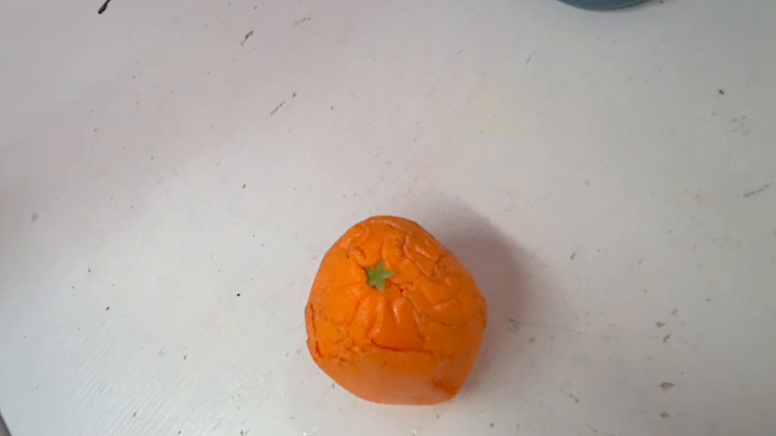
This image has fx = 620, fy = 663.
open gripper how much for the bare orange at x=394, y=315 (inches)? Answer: About 2.5 in.
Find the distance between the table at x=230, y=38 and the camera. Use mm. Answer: Maybe 374 mm.
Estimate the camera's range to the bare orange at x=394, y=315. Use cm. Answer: Its depth is about 20.6 cm.
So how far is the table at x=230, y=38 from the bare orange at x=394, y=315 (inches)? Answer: They're about 8.9 in apart.
